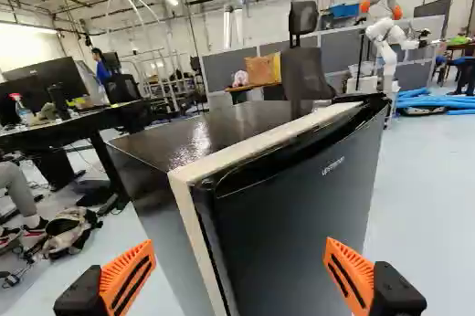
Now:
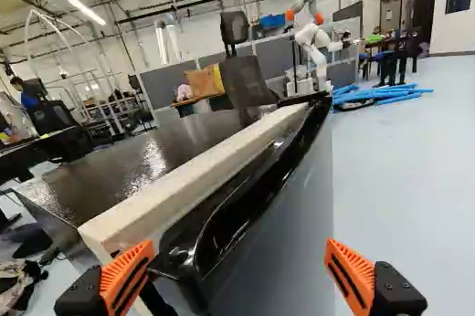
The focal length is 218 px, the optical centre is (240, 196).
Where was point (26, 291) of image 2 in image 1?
[84, 234]
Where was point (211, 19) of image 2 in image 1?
[280, 6]
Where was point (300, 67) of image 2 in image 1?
[367, 63]
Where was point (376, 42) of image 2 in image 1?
[460, 45]
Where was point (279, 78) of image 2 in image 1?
[341, 73]
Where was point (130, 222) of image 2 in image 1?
[205, 173]
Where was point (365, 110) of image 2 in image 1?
[433, 118]
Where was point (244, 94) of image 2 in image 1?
[300, 86]
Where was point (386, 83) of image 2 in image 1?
[463, 92]
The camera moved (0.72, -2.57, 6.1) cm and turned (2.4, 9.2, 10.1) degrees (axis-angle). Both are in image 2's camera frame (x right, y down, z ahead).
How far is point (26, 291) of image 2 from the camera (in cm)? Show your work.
Match in image 1: (84, 234)
Lens distortion: small
Without the rotation = (84, 234) rotated by (-2.4, -9.2, -10.1) degrees = (33, 284)
Disparity in x = 33 − 26 = 7 px, too small to triangulate
Depth by eye ≈ 128.0 cm
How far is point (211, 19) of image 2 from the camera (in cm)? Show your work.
Match in image 1: (280, 6)
Lens distortion: small
Without the rotation = (280, 6) rotated by (-2.4, -9.2, -10.1) degrees = (212, 21)
Disparity in y = 21 − 19 = 2 px, too small to triangulate
Depth by eye ≈ 692.8 cm
